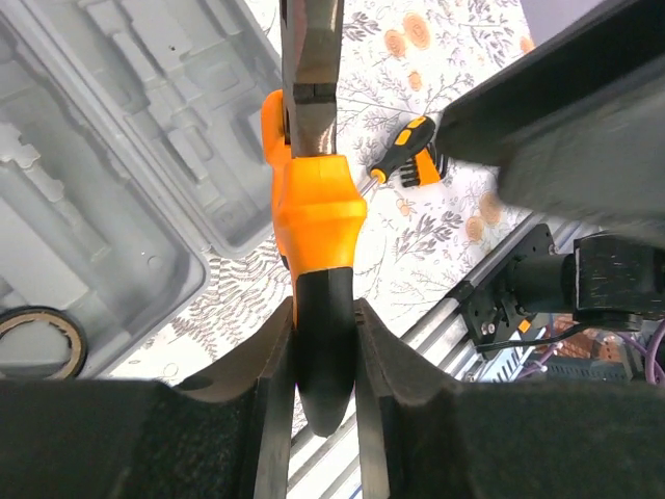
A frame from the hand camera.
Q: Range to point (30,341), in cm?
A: That's 19.3 centimetres.
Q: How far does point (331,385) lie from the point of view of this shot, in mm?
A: It's about 113 millimetres away.
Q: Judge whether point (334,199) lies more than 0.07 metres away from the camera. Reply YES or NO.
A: YES
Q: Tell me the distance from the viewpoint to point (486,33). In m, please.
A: The camera is 0.483 metres from point (486,33).
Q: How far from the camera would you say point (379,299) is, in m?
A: The camera is 0.343 metres from point (379,299).
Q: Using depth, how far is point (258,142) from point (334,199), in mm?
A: It comes to 206 millimetres.
